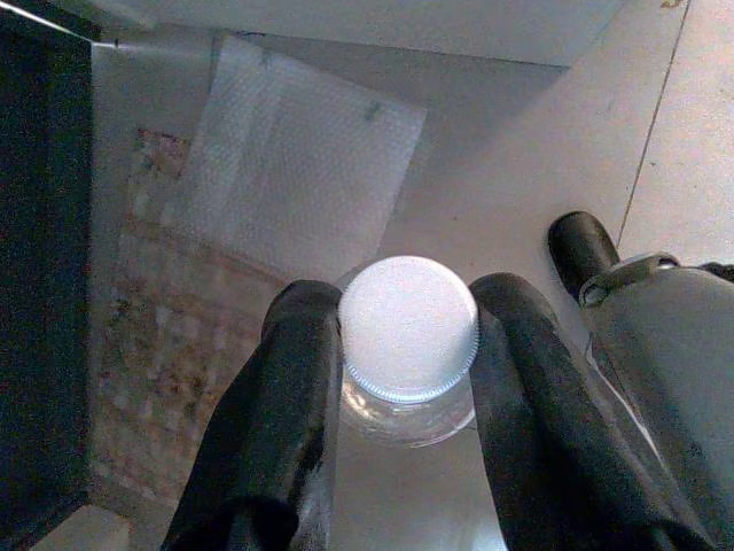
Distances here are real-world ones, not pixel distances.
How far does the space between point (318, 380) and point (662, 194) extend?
25.15 inches

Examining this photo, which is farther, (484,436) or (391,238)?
(391,238)

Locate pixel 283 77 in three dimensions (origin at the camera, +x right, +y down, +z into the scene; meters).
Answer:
(-0.121, -0.275, 0.649)

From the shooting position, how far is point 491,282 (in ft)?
0.308

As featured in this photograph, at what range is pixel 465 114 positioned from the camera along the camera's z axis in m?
0.602

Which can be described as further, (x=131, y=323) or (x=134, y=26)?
(x=131, y=323)

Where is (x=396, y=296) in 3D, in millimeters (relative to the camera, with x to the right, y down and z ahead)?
(5, 4, 92)

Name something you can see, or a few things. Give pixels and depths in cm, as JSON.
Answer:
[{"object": "white screw cap", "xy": [408, 332], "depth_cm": 9.0}]

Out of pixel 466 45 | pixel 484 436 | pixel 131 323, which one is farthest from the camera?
pixel 131 323

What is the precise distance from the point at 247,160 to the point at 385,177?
212 mm

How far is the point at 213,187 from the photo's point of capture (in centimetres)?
71.6

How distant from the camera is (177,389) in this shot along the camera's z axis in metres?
0.822

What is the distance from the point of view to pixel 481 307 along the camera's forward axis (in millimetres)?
91

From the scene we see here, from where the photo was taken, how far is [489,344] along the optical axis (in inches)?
3.27

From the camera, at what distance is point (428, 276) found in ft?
0.306

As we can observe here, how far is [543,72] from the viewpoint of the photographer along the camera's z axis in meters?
0.573

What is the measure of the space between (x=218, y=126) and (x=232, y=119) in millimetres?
25

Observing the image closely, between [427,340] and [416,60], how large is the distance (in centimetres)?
58.9
